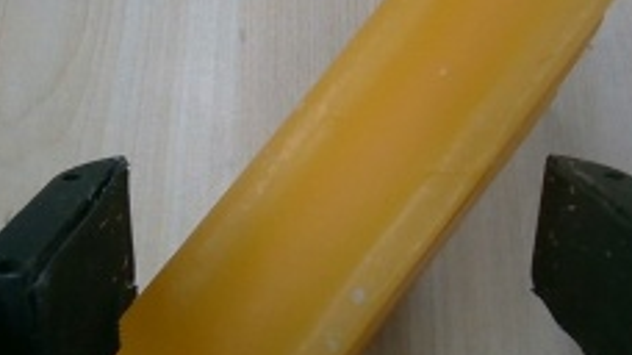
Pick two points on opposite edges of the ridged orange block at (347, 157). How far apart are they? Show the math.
True size ≈ 2.8 cm
Edge pixels: (292, 117), (446, 231)
Size in pixels = √((446 - 292)² + (231 - 117)²) = 192 px
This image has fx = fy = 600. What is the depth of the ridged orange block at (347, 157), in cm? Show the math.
Distance = focal length · true size / size in pixels = 600 · 2.8 / 192 = 8.8 cm
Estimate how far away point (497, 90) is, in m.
0.09
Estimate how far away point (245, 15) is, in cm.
18.0
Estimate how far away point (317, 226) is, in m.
0.09
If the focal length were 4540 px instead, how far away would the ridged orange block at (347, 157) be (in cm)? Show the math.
Distance = focal length · true size / size in pixels = 4540 · 2.8 / 192 = 66.2 cm
